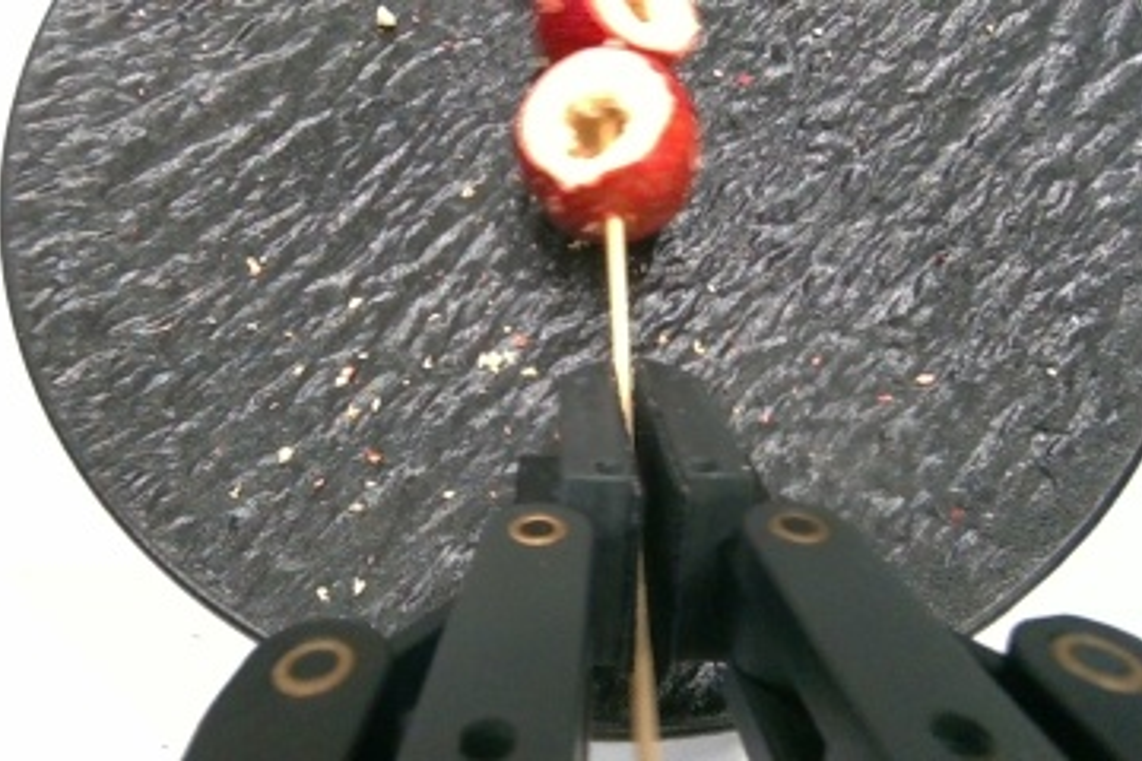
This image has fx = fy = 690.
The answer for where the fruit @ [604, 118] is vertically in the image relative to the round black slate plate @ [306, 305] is up.
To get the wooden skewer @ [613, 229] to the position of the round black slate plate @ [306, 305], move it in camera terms 52 mm to the left, 9 mm down and 20 mm forward.
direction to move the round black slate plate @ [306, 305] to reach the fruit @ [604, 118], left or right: right
